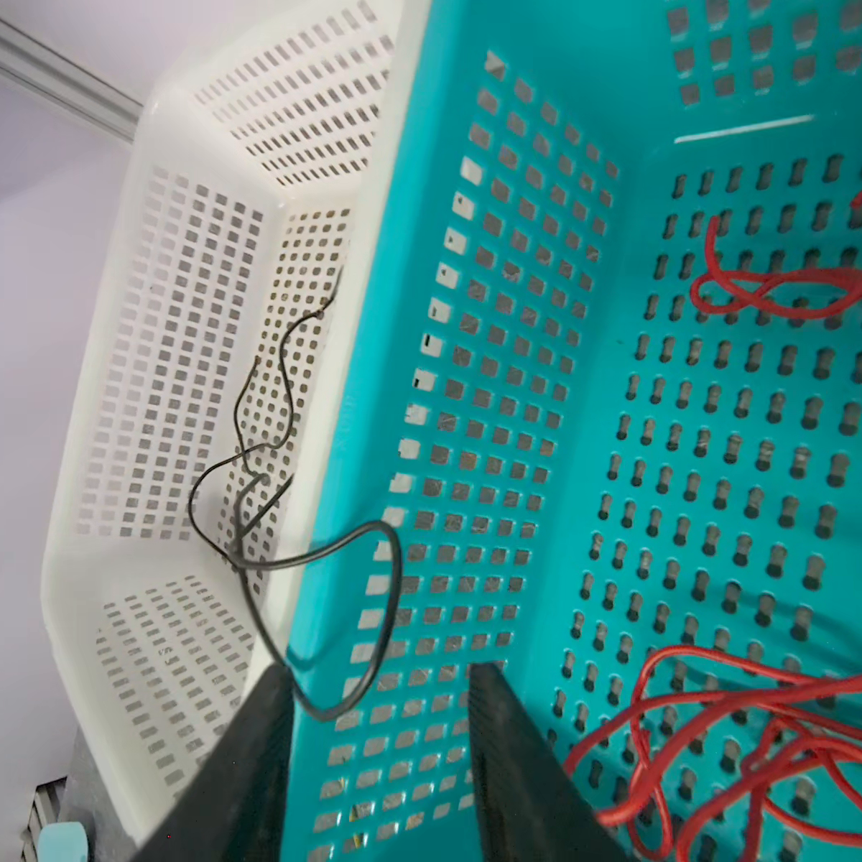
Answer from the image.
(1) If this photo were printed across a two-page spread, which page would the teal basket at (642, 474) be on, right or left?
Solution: Right.
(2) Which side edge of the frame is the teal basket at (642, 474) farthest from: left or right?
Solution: Left.
